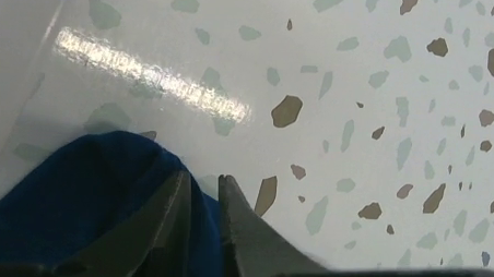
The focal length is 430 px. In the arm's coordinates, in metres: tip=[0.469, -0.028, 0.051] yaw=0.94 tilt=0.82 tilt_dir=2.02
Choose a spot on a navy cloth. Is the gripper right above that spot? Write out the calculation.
Navy cloth: pixel (102, 178)
Spot straight below the gripper: (166, 157)
Gap right in the picture ≈ -0.028 m
Gap up in the picture ≈ -0.004 m
Picture right, in the arm's axes = (cos(yaw), sin(yaw)) = (cos(0.94), sin(0.94)) = (0.590, 0.808)
Picture up, in the arm's axes = (-sin(yaw), cos(yaw)) = (-0.808, 0.590)
Move = gap right × picture right + gap up × picture up = -0.028 × (0.590, 0.808) + (-0.004) × (-0.808, 0.590) = (-0.013, -0.025) m
New position = tip + move = (0.469, -0.028) + (-0.013, -0.025) = (0.456, -0.053) m
Distance to move = √((-0.013)² + (-0.025)²) = 0.028 m
Lined up (within 0.02 m)? 0.028 ≥ 0.02, so no
